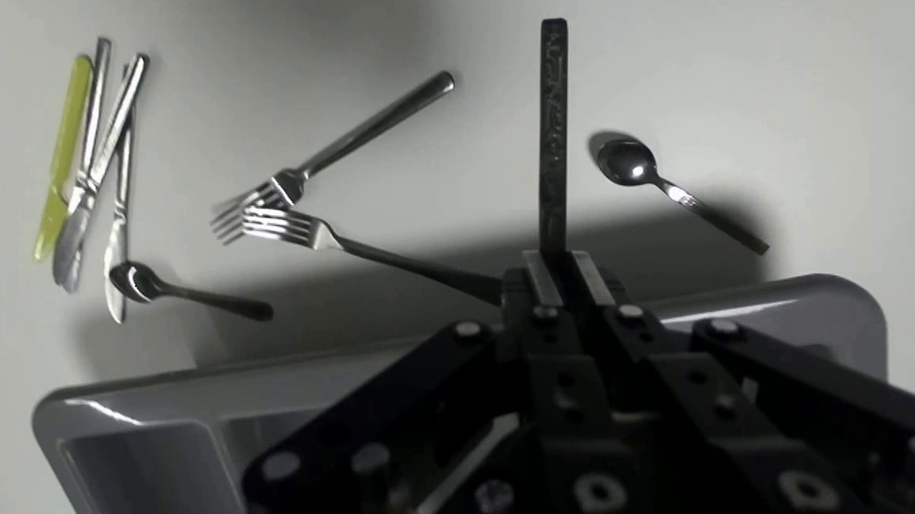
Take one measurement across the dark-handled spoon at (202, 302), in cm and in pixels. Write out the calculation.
Physical size ≈ 12.8 cm
Opposite edges: (111, 274), (264, 322)
Size in the image = √((264 − 111)² + (322 − 274)²) = 160 px
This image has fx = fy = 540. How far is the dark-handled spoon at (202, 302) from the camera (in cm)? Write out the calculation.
Depth = focal length × physical size / size in the image = 540 × 12.8 / 160 = 43.2 cm
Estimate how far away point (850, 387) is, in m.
0.10
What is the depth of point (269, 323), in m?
0.43
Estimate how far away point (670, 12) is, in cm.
33.0
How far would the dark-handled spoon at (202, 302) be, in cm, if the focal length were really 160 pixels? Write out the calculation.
Depth = focal length × physical size / size in the image = 160 × 12.8 / 160 = 12.8 cm
